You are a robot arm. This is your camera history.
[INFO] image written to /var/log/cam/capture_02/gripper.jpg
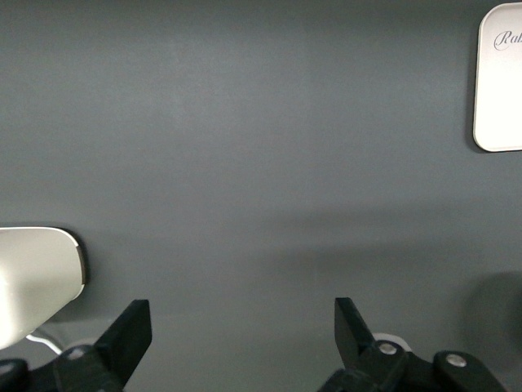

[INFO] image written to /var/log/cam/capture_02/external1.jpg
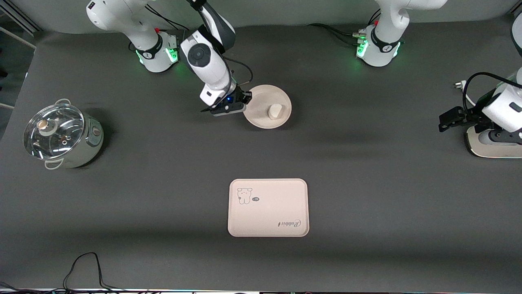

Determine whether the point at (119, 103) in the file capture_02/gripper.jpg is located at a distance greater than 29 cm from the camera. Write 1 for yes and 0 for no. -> 1
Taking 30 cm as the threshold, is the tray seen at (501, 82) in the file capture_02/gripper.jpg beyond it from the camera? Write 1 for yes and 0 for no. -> 1
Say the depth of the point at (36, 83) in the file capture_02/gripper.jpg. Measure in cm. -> 49.8 cm
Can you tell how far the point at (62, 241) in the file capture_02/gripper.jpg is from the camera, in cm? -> 51.5 cm
